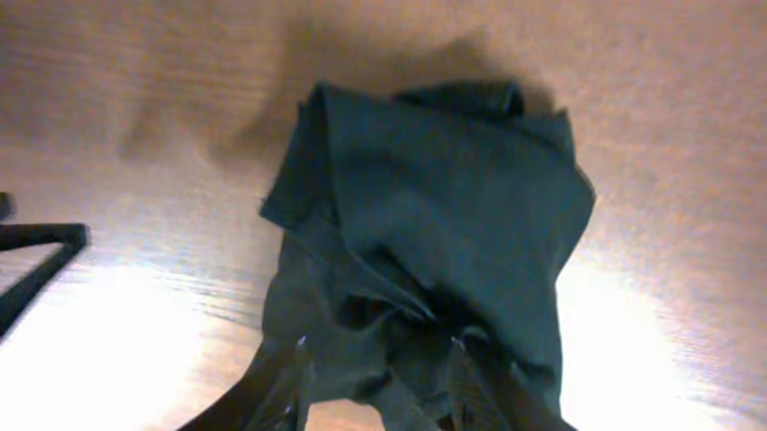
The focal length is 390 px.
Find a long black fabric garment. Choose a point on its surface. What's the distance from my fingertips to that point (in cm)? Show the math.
Where the fingertips would meet: pixel (379, 356), depth ≈ 9.5 cm
Long black fabric garment: pixel (429, 202), depth ≈ 23.4 cm
Ahead = object depth - fingertip depth = 23.4 - 9.5 = 13.9 cm
Right of the fingertips ≈ 3.0 cm
Down from the fingertips ≈ -4.1 cm
Total distance = sqrt(ahead^2 + right^2 + down^2) = sqrt(13.9^2 + 3.0^2 + (-4.1)^2) = 14.8 cm
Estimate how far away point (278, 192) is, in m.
0.27
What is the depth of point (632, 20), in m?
0.24
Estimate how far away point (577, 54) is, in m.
0.24
